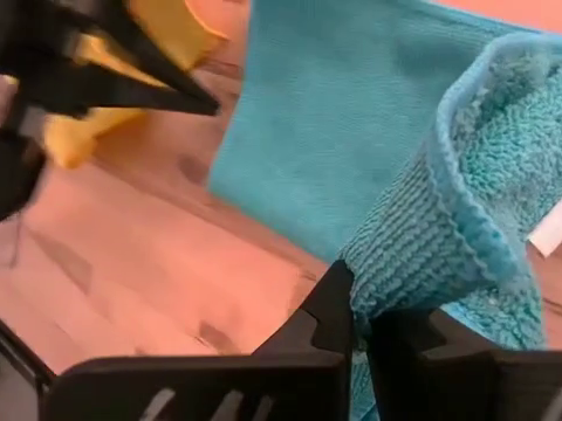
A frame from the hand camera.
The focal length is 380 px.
The point at <408, 322> appears at a camera distance of 6.7 cm.
The range from the camera to the point at <322, 177> is 21.0 cm.
In camera coordinates, the point at <288, 227> has a depth of 22.5 cm.
The range from the camera to the point at <434, 344> is 5.8 cm.
